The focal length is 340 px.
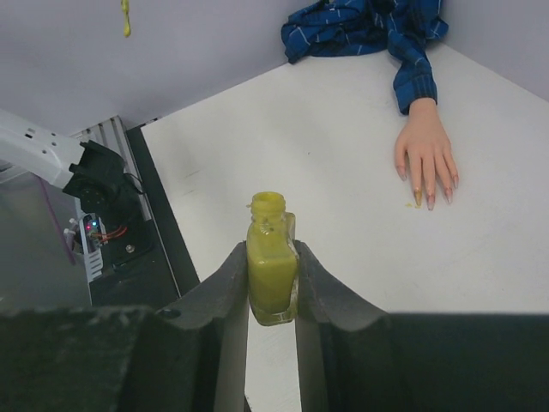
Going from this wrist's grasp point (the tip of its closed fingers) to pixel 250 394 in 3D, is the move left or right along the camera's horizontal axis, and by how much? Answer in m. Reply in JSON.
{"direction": "left", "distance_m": 0.029}

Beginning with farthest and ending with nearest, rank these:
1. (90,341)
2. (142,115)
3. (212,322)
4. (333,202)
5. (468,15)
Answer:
1. (142,115)
2. (468,15)
3. (333,202)
4. (212,322)
5. (90,341)

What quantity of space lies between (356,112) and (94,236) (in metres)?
0.550

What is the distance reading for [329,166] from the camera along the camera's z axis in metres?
0.605

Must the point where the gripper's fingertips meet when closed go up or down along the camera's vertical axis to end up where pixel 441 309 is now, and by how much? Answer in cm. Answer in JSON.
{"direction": "down", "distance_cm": 11.3}

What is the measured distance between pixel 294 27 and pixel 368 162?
0.406m

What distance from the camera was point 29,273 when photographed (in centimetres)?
56.9

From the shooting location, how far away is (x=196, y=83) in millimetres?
829

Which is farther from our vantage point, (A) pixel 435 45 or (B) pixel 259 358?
(A) pixel 435 45

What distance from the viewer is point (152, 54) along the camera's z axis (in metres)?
0.732

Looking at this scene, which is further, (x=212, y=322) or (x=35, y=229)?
(x=35, y=229)

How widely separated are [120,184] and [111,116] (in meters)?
0.354

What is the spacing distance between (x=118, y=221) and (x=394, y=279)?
0.454 m

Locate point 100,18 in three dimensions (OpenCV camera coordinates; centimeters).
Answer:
(-33.9, -37.1, 64.2)

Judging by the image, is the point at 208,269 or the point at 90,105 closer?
the point at 208,269

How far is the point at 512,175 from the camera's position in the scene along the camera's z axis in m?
0.534

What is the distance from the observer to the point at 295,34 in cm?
77.4

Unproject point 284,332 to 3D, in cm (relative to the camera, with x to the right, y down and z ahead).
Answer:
(1.2, 16.5, 45.0)

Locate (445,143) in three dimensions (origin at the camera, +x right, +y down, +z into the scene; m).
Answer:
(0.284, -0.110, 0.554)

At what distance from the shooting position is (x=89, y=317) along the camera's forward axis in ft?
0.113

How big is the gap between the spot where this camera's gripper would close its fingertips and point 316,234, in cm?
38.7

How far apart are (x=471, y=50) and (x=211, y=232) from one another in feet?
2.145

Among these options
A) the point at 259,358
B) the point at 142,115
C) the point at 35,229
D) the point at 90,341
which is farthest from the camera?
the point at 142,115

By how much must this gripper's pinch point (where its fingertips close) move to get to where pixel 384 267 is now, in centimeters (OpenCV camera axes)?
(15.9, 6.5, 33.1)

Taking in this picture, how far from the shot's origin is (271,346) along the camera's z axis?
0.443 metres

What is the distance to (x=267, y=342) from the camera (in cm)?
44.6
